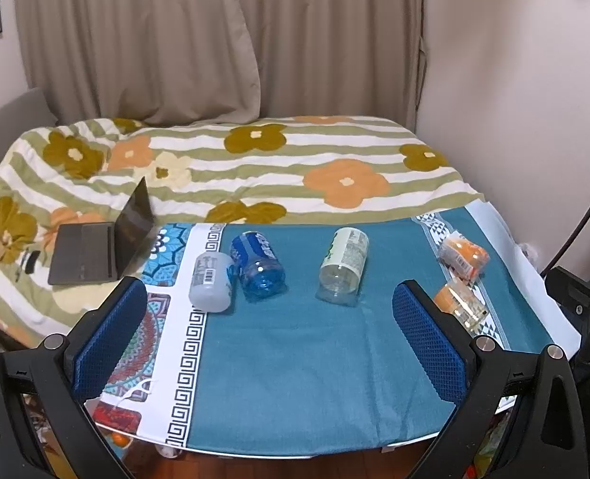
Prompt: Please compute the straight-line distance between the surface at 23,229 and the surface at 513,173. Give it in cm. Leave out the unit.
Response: 174.0

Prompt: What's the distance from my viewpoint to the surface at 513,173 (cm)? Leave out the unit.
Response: 84.3

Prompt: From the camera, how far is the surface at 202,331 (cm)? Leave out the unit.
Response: 39.0

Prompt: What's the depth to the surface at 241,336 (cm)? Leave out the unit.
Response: 38.8

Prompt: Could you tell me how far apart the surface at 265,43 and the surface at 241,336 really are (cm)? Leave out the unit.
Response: 136.5

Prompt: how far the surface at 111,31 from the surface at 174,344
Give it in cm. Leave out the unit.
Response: 147.2

